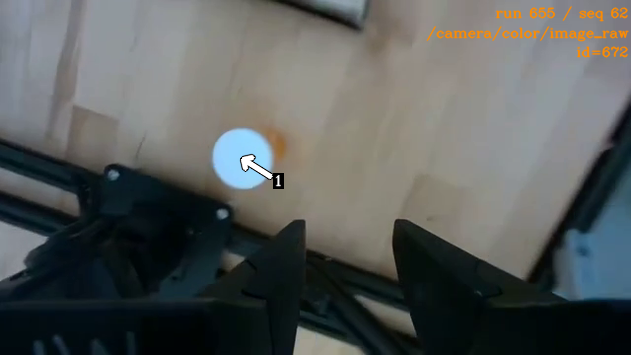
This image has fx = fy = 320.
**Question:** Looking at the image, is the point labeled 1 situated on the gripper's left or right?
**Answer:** Left.

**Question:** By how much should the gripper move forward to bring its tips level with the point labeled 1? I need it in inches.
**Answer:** 5 inches.

